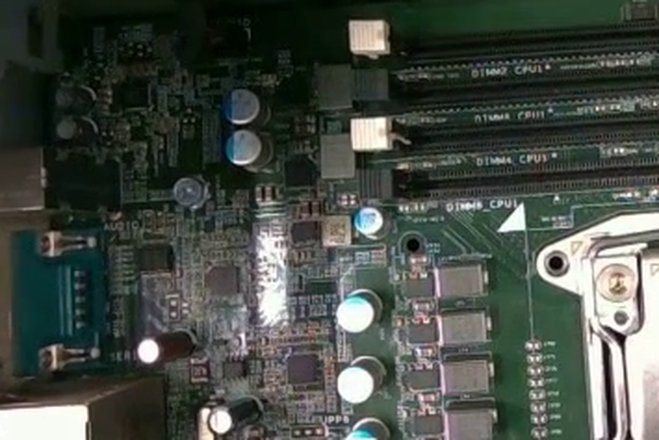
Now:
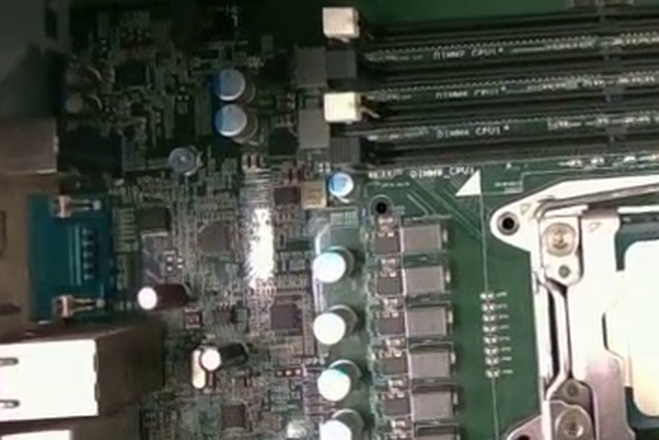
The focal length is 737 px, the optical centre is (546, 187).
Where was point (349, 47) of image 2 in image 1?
[379, 65]
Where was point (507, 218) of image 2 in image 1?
[555, 257]
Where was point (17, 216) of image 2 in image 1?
[0, 258]
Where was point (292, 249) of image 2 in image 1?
[312, 292]
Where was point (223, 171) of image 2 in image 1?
[234, 204]
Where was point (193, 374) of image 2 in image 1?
[200, 435]
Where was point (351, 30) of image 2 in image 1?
[382, 46]
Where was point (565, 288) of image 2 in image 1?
[622, 338]
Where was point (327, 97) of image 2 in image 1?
[354, 122]
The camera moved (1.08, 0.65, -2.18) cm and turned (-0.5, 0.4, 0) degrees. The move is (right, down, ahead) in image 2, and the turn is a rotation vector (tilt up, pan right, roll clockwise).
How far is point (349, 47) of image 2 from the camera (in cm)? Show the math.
Match in image 1: (379, 65)
Lens distortion: small
With the camera's turn undone = (379, 65) rotated by (0.5, -0.4, 0) degrees = (373, 58)
Parallax in x = 373 - 349 = 24 px
Pixels from centre = 373 - 546 = -173 px
Depth = (focal length · move right - pixels from centre · move ahead) / parallax = (737 · 1.08 - (-173) · (-2.18)) / 24 = (795.96 - 377.14) / 24 = 418.82 / 24 = 17.5 cm
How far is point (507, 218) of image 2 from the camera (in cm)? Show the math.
Match in image 1: (555, 257)
Lens distortion: small
With the camera's turn undone = (555, 257) rotated by (0.5, -0.4, 0) degrees = (550, 251)
Parallax in x = 550 - 507 = 43 px
Pixels from centre = 550 - 546 = 4 px
Depth = (focal length · move right - pixels from centre · move ahead) / parallax = (737 · 1.08 - 4 · (-2.18)) / 43 = (795.96 - (-8.72)) / 43 = 804.68 / 43 = 18.7 cm
